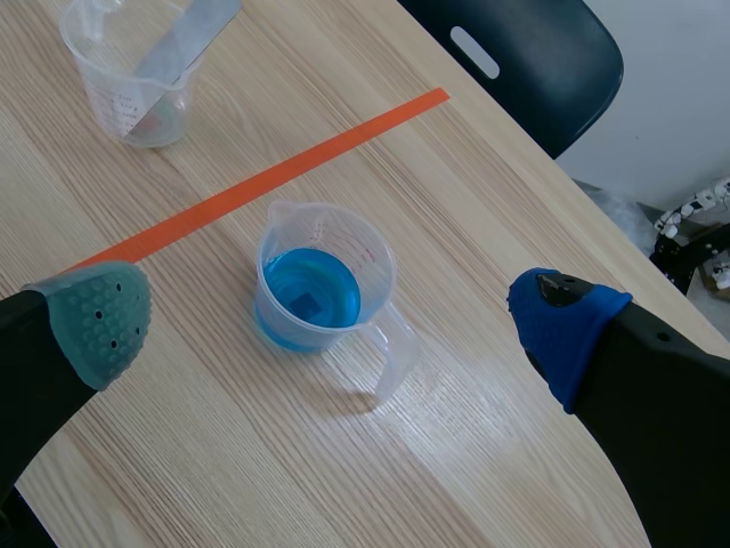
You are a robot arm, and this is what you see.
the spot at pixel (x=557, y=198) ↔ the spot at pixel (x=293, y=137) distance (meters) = 0.32
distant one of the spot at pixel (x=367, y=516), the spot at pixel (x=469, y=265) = spot at pixel (x=469, y=265)
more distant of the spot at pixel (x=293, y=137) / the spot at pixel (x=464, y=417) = spot at pixel (x=293, y=137)
